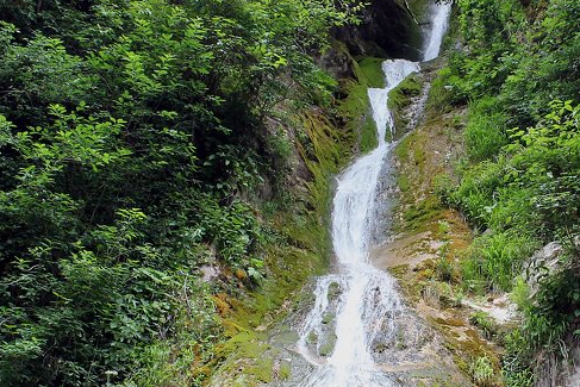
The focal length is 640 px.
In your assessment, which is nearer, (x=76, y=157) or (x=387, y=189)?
(x=76, y=157)

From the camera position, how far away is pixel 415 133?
14523 millimetres

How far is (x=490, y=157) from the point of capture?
38.4ft

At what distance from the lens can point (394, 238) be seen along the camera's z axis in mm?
11608

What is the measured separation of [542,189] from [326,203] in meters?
6.07

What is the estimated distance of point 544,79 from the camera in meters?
9.71

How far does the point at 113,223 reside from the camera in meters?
8.91

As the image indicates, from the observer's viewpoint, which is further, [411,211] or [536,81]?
[411,211]

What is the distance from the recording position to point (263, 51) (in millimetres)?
10350

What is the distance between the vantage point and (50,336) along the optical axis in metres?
7.11

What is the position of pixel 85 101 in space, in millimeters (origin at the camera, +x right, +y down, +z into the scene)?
(-2556, -1172, 9253)

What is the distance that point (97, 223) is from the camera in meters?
8.81

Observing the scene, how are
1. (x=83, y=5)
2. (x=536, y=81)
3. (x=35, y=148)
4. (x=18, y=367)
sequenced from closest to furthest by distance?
(x=18, y=367), (x=35, y=148), (x=536, y=81), (x=83, y=5)

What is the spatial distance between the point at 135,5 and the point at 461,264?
621 centimetres

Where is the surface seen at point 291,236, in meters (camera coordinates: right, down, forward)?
(0.10, 0.73, 10.93)

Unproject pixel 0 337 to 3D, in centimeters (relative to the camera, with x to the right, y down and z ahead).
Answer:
(-277, 145, 704)

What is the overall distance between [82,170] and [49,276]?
1590mm

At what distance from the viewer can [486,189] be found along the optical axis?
1073 cm

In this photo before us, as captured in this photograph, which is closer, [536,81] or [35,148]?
[35,148]

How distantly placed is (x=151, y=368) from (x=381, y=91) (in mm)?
12000

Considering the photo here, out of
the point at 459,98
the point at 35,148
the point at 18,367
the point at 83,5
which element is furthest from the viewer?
the point at 459,98

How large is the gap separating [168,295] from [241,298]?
3.89 feet

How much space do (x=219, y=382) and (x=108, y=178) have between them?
342 cm
